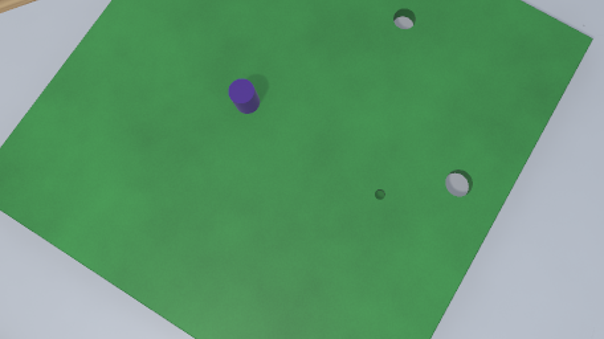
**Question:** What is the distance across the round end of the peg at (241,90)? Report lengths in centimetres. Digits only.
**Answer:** 1.2

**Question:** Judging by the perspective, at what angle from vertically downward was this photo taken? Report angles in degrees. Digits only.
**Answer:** 11

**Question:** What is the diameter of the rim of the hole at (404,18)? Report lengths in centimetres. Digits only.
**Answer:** 1.1

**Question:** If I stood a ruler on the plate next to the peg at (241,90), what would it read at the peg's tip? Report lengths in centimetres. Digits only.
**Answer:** 1.7

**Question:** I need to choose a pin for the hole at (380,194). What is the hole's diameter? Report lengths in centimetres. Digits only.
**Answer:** 0.5

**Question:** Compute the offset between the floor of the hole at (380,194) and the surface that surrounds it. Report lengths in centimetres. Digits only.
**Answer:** 0.5

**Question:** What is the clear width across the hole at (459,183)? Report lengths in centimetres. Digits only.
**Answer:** 1.3

